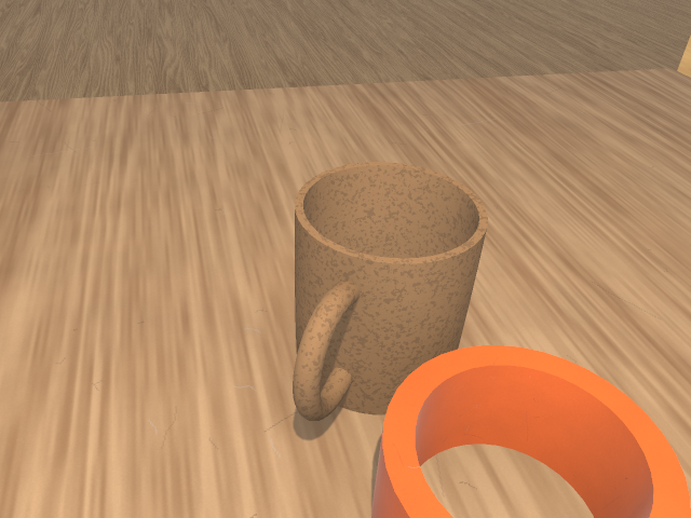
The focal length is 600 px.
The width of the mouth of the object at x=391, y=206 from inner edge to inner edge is 0.072 meters.
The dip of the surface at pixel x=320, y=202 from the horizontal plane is 90°.
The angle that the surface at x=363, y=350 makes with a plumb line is 1°.
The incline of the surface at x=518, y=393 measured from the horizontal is 90°.
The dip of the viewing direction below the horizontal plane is 36°.
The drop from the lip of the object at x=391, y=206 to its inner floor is 0.080 meters.
